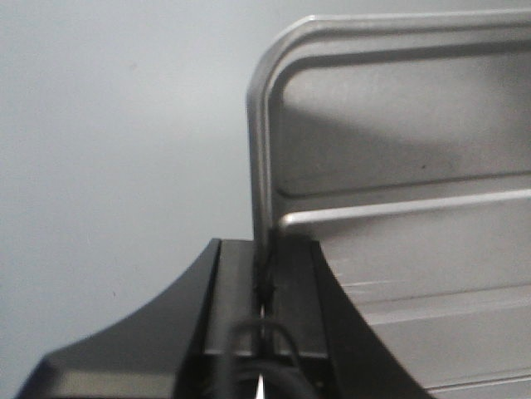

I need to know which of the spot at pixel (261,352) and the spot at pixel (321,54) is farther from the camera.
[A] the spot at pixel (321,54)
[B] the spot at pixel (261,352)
A
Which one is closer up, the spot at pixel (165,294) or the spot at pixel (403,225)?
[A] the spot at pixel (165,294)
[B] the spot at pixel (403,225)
A
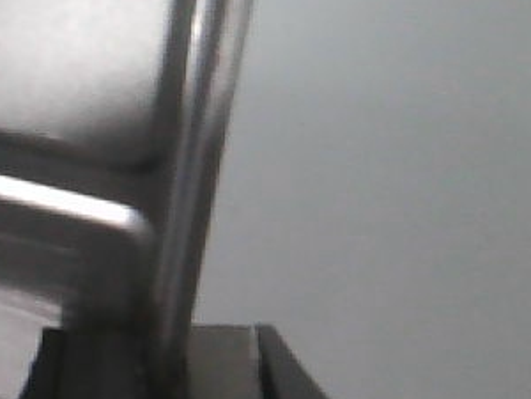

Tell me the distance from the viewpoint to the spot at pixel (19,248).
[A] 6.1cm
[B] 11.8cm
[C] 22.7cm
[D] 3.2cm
B
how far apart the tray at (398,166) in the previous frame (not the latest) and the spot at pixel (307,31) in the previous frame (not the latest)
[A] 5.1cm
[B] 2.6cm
A
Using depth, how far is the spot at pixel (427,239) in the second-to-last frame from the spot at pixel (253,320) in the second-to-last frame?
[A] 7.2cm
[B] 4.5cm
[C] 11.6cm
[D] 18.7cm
A
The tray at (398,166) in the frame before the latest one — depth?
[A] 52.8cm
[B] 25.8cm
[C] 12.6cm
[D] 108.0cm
C
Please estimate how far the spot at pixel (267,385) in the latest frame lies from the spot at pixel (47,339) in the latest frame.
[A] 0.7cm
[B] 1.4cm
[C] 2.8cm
C
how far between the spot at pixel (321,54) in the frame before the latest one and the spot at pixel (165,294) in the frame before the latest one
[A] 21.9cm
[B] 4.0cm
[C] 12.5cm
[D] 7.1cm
D
